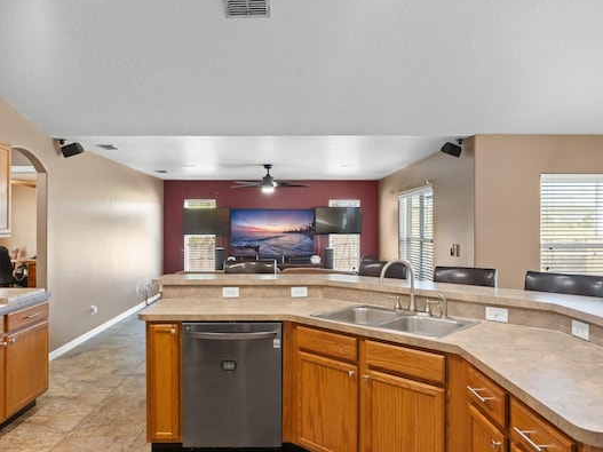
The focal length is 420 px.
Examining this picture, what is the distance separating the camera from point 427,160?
5.83 meters

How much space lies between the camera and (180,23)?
2854 millimetres

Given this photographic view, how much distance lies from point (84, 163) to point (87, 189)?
0.35 meters

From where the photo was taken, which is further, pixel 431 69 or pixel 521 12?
pixel 431 69

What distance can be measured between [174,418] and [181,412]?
0.20 ft

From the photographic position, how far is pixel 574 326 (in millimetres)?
2038

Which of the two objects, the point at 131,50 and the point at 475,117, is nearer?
the point at 131,50

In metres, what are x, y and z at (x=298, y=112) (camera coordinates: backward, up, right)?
(-3.89, 1.05, -0.03)

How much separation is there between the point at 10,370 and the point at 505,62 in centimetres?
425

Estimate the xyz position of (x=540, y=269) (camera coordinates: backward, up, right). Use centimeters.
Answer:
(-449, -46, 252)

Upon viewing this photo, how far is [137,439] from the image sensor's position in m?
2.84

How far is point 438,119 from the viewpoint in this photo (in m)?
3.99

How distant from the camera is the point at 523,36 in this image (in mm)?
2957

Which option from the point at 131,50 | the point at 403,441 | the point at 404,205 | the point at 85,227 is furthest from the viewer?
the point at 404,205

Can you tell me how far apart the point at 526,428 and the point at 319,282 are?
1.86 m

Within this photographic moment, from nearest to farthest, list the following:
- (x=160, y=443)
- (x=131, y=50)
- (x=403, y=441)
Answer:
1. (x=403, y=441)
2. (x=160, y=443)
3. (x=131, y=50)

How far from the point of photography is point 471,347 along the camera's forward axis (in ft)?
6.08

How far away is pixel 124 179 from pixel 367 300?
5.22 m

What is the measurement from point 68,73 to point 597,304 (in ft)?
12.8

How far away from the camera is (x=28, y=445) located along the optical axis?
109 inches

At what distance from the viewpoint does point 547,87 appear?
3.51m

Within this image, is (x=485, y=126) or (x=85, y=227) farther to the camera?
(x=85, y=227)

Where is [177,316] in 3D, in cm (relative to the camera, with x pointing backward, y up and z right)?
(-254, -55, -76)
